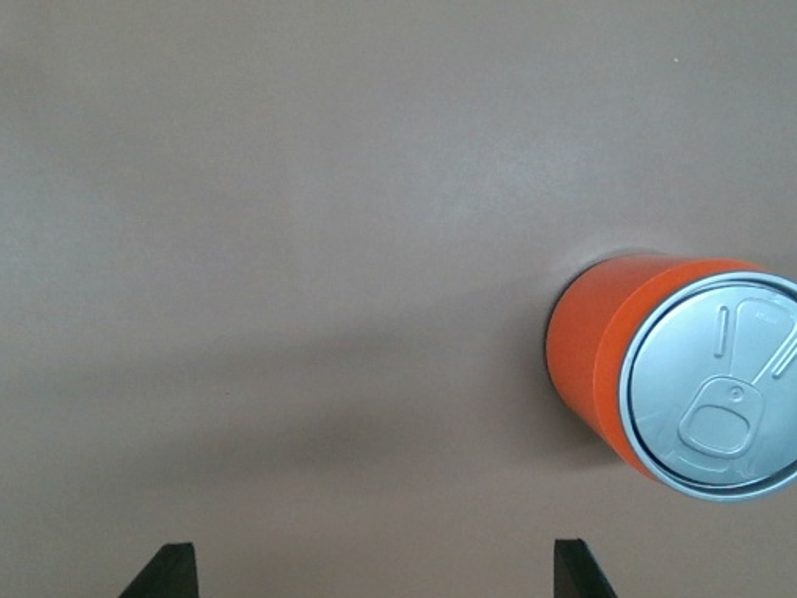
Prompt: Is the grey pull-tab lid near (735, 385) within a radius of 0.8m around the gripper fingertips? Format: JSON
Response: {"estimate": true}

